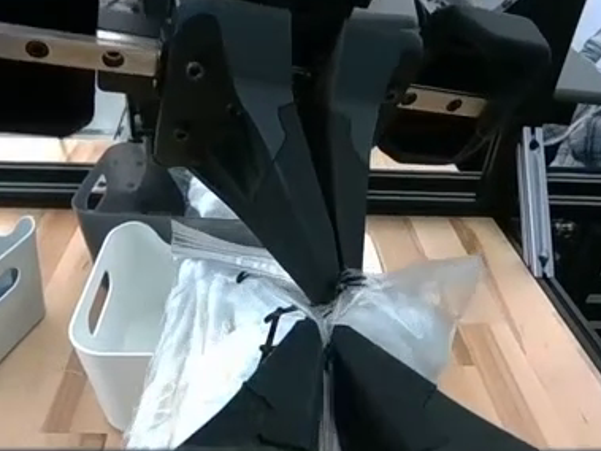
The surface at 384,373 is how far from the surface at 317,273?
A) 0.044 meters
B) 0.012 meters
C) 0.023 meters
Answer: A) 0.044 meters
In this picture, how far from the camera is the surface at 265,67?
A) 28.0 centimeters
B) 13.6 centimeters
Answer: B) 13.6 centimeters
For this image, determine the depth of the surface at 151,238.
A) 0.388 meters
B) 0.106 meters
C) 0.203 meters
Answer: A) 0.388 meters
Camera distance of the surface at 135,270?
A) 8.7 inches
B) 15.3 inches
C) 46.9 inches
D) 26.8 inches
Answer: B) 15.3 inches
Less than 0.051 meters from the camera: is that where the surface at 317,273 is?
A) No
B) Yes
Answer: A) No
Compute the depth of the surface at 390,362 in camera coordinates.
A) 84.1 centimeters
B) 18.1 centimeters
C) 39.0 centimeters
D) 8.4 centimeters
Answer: D) 8.4 centimeters
